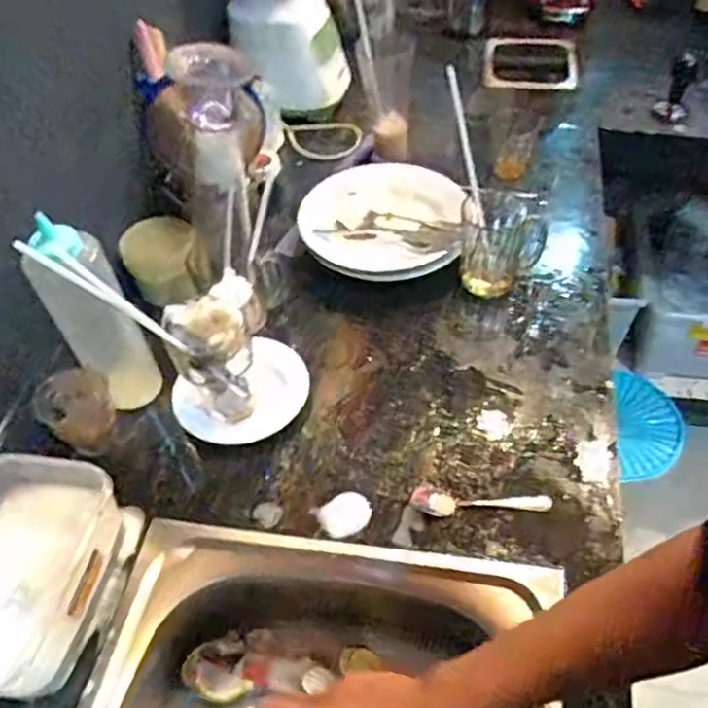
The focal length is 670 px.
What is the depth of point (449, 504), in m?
0.66
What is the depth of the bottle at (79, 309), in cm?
68.5
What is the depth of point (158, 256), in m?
0.79
